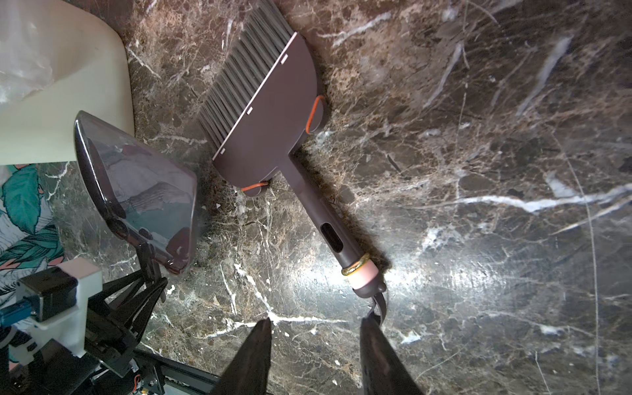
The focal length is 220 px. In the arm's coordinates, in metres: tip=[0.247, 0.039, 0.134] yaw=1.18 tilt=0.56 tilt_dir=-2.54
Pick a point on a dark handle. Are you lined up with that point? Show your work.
Dark handle: at (343, 244)
Going straight down, the gripper lands at: (374, 242)
Gap right in the picture ≈ -0.023 m
Gap up in the picture ≈ 0.000 m
Picture right, in the arm's axes = (cos(yaw), sin(yaw)) = (cos(1.18), sin(1.18)) = (0.381, 0.925)
Picture up, in the arm's axes = (-sin(yaw), cos(yaw)) = (-0.925, 0.381)
Move = gap right × picture right + gap up × picture up = -0.023 × (0.381, 0.925) + 0.000 × (-0.925, 0.381) = (-0.009, -0.021) m
Goal = tip + move = (0.247, 0.039) + (-0.009, -0.021) = (0.238, 0.018) m
Length of the move = √((-0.009)² + (-0.021)²) = 0.023 m
Lined up (within 0.02 m)? 0.023 ≥ 0.02, so no
